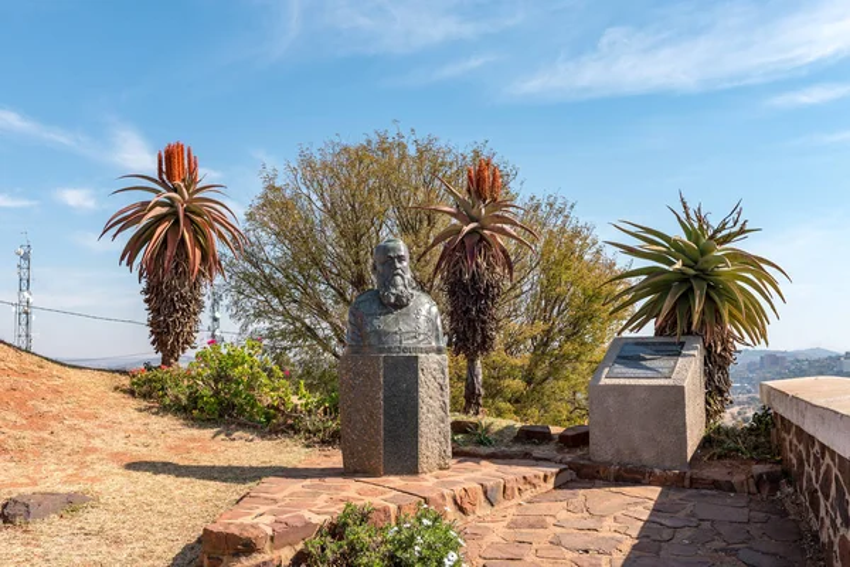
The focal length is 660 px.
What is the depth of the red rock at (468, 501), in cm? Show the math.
Edges: (468, 485), (468, 515)
True size ≈ 24.3 cm
Apparent size = 515 − 485 = 30 px
Distance from the camera = focal length × true size ÷ apparent size = 660 × 24.3 ÷ 30 = 534.6 cm
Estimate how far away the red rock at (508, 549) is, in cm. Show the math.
Edges: (482, 550), (529, 551)
True size ≈ 33.5 cm
Apparent size = √((529 − 482)² + (551 − 550)²) = 47 px
Distance from the camera = focal length × true size ÷ apparent size = 660 × 33.5 ÷ 47 = 470.4 cm
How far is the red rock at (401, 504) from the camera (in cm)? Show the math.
Edges: (382, 499), (419, 506)
True size ≈ 28.4 cm
Apparent size = √((419 − 382)² + (506 − 499)²) = 38 px
Distance from the camera = focal length × true size ÷ apparent size = 660 × 28.4 ÷ 38 = 493.3 cm
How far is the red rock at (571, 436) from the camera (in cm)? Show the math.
Edges: (557, 436), (589, 436)
True size ≈ 37.1 cm
Apparent size = 589 − 557 = 32 px
Distance from the camera = focal length × true size ÷ apparent size = 660 × 37.1 ÷ 32 = 765.2 cm
